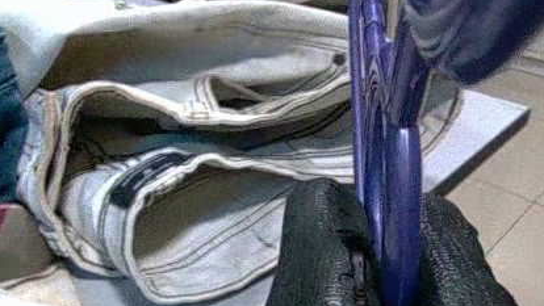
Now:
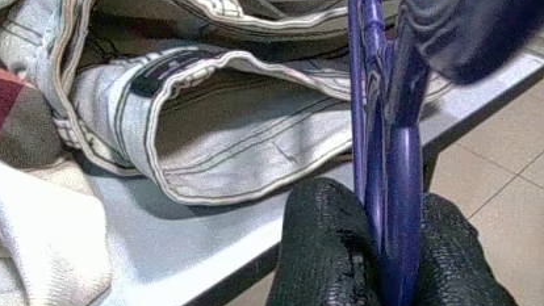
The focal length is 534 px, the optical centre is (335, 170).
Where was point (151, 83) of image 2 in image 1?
[127, 194]
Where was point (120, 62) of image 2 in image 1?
[104, 167]
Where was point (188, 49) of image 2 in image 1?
[163, 152]
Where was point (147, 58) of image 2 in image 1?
[126, 165]
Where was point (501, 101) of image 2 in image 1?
[484, 154]
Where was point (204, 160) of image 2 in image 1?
[188, 254]
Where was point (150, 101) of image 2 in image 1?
[125, 213]
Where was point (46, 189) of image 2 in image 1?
out of view
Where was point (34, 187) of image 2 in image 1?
out of view
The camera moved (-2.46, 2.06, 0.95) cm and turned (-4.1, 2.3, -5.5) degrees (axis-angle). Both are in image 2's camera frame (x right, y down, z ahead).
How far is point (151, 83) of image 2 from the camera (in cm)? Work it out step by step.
Same point in image 1: (127, 194)
Lens distortion: small
Without the rotation = (127, 194) rotated by (4.1, -2.3, 5.5) degrees = (102, 134)
Shift in y = 134 - 83 = 51 px
Pixels from centre = 134 - 170 = -36 px
Depth = (focal length * move down - pixels from centre * move ahead) / shift = (534 * 2.06 - (-36) * 0.95) / 51 = (1100.04 - (-34.2)) / 51 = 1134.24 / 51 = 22.2 cm
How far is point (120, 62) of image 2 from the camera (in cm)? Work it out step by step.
Same point in image 1: (104, 167)
Lens distortion: small
Without the rotation = (104, 167) rotated by (4.1, -2.3, 5.5) degrees = (80, 105)
Shift in y = 105 - 62 = 43 px
Pixels from centre = 105 - 170 = -65 px
Depth = (focal length * move down - pixels from centre * move ahead) / shift = (534 * 2.06 - (-65) * 0.95) / 43 = (1100.04 - (-61.75)) / 43 = 1161.79 / 43 = 27.0 cm
